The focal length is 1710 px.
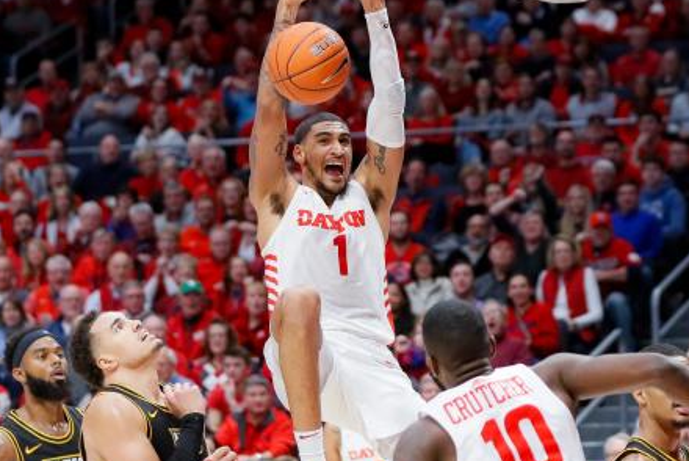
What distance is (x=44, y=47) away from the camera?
19.9 metres

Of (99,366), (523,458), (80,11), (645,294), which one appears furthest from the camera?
(80,11)

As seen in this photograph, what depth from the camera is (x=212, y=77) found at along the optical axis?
17.7 metres

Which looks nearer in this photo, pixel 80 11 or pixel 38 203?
pixel 38 203

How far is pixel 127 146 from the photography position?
16748 millimetres

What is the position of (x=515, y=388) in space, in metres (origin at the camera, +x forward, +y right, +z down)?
(5.32, 0.53, 0.49)

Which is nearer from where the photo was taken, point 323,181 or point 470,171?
point 323,181

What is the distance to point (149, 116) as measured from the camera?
17.2 metres

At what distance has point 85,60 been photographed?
19767mm

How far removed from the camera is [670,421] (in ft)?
23.6

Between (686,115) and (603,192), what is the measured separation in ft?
4.16

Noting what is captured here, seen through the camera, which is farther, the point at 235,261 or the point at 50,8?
the point at 50,8

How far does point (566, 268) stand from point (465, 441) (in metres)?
7.71

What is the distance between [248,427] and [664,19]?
6454mm

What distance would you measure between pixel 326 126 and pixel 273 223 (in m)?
0.48

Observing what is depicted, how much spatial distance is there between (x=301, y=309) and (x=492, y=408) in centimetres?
173

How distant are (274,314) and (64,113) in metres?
11.5

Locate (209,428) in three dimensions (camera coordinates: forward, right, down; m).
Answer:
(12.15, -0.96, 1.41)

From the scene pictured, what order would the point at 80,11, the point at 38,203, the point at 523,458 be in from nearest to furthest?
the point at 523,458, the point at 38,203, the point at 80,11

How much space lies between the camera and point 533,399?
5.30 metres

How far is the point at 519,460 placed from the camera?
5.26 m

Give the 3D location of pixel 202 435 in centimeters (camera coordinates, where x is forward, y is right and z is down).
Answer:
(652, -54, 78)

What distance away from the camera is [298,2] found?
746 cm
